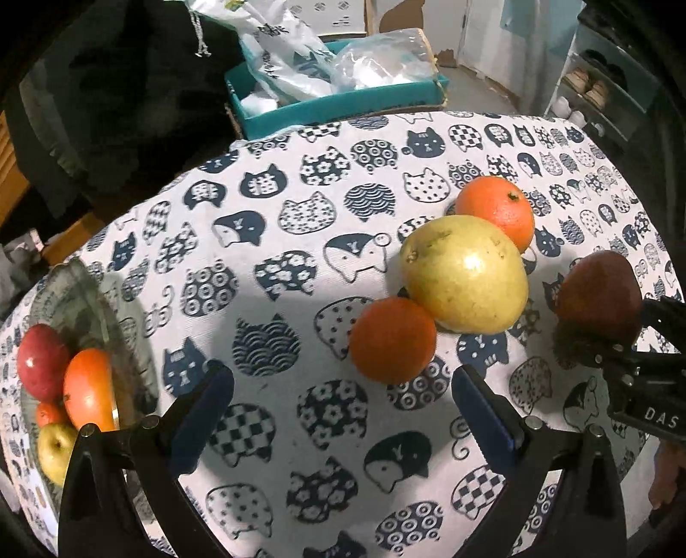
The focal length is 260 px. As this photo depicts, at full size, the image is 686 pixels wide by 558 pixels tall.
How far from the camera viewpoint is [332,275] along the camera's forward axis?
0.168m

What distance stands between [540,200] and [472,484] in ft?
0.866

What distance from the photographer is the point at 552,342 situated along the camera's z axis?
5.91 inches

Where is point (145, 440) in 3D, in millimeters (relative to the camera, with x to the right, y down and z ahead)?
(-59, 45, 53)

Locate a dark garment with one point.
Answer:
(129, 86)

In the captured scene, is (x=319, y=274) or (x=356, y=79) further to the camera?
(x=356, y=79)

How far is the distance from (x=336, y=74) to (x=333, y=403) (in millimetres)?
446

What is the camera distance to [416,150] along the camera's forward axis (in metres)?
0.210

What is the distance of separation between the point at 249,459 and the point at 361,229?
0.162 m

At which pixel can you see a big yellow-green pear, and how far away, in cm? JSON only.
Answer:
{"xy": [465, 275], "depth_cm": 11.0}

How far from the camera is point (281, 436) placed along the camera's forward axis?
119mm

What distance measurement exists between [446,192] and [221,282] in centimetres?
18.8

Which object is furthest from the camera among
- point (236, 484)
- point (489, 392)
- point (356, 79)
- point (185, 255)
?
point (356, 79)

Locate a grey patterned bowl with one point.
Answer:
(86, 292)

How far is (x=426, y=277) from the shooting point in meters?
0.118

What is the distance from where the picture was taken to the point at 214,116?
0.401 m

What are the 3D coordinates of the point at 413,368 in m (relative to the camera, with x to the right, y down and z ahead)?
(0.034, 0.037, 0.117)

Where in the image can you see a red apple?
[41, 363]

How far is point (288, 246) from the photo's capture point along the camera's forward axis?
0.175m

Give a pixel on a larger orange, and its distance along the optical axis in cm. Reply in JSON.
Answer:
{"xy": [495, 213], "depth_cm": 14.1}

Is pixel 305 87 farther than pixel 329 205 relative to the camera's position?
Yes

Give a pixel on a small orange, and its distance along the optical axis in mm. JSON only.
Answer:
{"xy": [392, 339], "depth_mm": 116}

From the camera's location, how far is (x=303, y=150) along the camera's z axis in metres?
0.203
